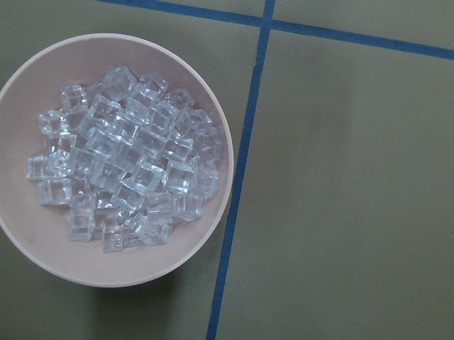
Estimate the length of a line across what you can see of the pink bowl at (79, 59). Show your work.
Actual span ≈ 20.0 cm
Opposite edges: (116, 34), (116, 286)
Apparent span = 286 - 34 = 252 px
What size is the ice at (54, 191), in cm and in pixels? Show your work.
Actual span ≈ 3.0 cm
Opposite edges: (37, 191), (70, 191)
Apparent span = 70 - 37 = 33 px
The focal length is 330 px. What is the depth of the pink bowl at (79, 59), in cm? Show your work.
Depth = focal length · actual span / apparent span = 330 · 20.0 / 252 = 26.2 cm
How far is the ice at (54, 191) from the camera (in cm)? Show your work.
Depth = focal length · actual span / apparent span = 330 · 3.0 / 33 = 30.0 cm
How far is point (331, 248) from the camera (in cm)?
35.6
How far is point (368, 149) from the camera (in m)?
0.349
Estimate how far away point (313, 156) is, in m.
0.351
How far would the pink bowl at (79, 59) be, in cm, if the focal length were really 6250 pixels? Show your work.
Depth = focal length · actual span / apparent span = 6250 · 20.0 / 252 = 496.0 cm
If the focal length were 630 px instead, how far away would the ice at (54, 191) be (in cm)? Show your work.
Depth = focal length · actual span / apparent span = 630 · 3.0 / 33 = 57.3 cm
